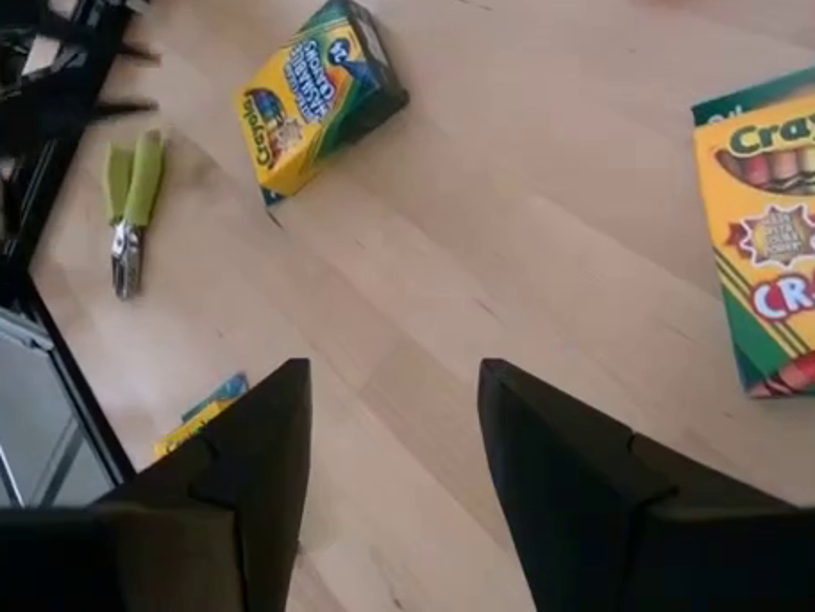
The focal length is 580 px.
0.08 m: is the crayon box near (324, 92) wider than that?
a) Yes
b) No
a
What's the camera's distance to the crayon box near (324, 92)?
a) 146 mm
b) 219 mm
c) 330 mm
c
